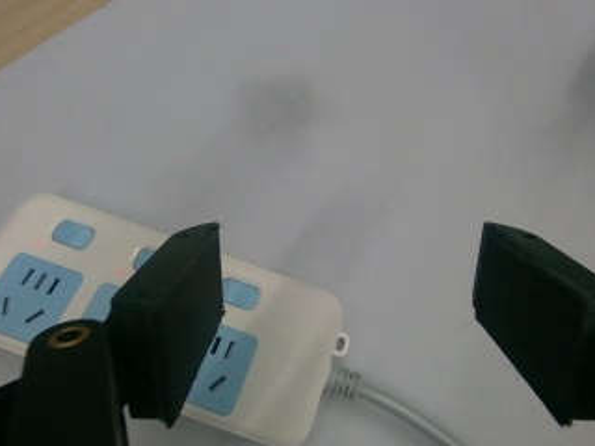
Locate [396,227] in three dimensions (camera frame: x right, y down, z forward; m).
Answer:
(0.060, 0.003, 0.241)

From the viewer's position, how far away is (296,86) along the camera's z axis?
28.5cm

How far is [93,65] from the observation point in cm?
27.8

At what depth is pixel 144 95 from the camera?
0.270m

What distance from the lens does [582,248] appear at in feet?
0.802

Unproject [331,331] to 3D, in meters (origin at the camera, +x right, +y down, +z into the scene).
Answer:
(0.016, 0.050, 0.183)

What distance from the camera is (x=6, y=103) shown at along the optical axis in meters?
0.258

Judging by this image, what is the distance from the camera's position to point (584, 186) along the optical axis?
266mm

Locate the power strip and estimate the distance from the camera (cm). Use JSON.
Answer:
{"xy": [97, 262], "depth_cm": 18.9}

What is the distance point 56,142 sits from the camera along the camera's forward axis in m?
0.249

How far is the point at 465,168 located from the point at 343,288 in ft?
0.400

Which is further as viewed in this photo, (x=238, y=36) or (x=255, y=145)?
(x=238, y=36)

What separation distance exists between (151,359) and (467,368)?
0.610 feet

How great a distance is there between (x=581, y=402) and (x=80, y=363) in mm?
85

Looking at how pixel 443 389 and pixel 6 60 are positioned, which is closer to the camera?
pixel 443 389

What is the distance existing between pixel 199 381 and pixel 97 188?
0.437 ft

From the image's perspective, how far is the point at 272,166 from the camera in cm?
25.4

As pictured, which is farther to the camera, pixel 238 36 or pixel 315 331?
pixel 238 36
